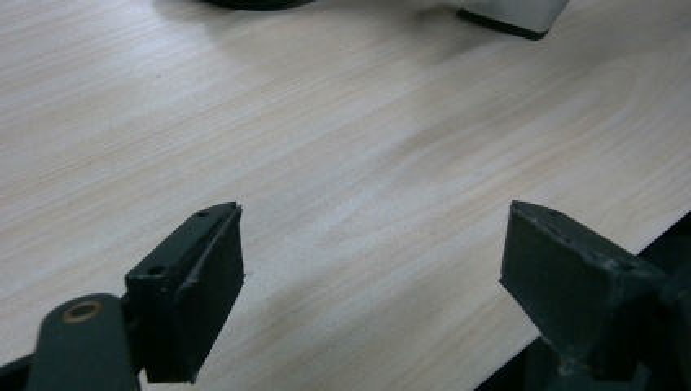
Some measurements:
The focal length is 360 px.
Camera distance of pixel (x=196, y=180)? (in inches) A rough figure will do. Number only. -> 6
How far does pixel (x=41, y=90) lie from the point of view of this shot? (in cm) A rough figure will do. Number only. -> 16
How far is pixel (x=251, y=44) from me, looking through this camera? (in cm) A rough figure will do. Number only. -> 18
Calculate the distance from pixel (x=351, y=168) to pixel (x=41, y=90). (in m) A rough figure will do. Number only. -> 0.15
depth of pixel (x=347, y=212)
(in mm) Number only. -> 140
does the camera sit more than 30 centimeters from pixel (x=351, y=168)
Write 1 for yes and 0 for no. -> 0
